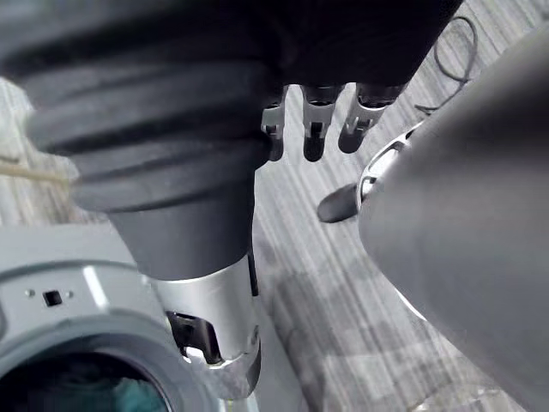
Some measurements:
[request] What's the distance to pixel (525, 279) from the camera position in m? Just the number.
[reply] 0.100
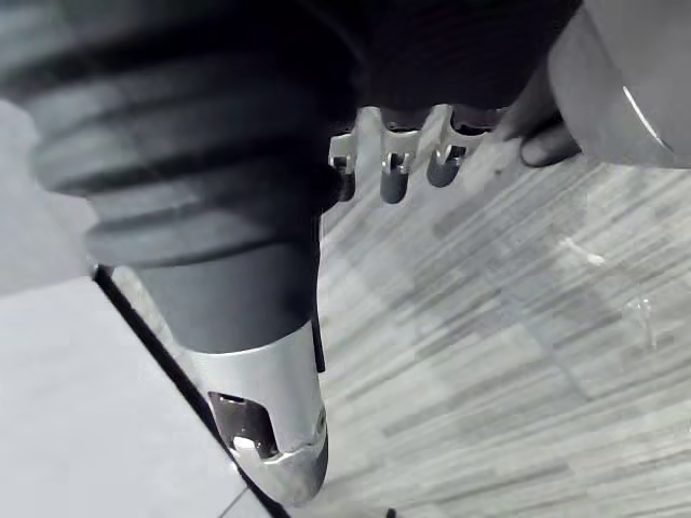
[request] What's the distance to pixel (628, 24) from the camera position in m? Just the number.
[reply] 0.139
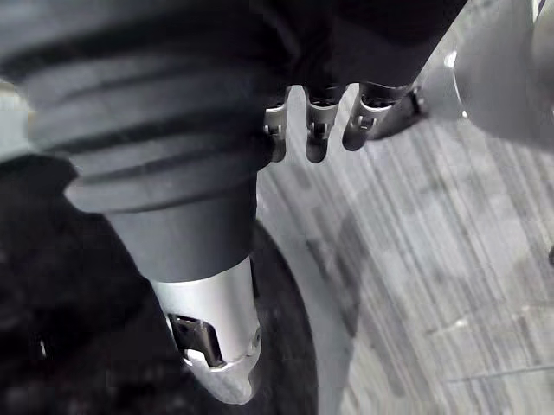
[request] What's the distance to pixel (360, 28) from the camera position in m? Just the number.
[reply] 0.061
